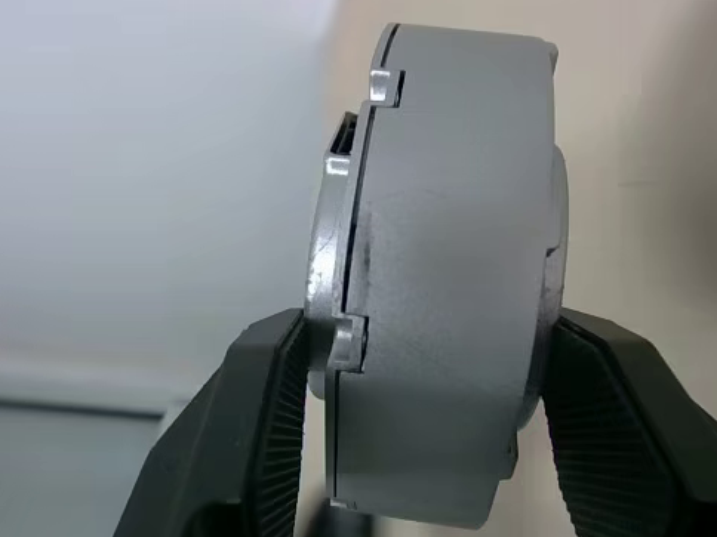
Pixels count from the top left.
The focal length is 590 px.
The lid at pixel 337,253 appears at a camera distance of 0.09 metres.
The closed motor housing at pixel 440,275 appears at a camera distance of 0.09 metres.
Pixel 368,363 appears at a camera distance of 0.09 metres.
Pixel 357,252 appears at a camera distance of 0.09 metres.
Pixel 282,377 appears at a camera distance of 0.07 metres.
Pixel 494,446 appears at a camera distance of 0.09 metres.
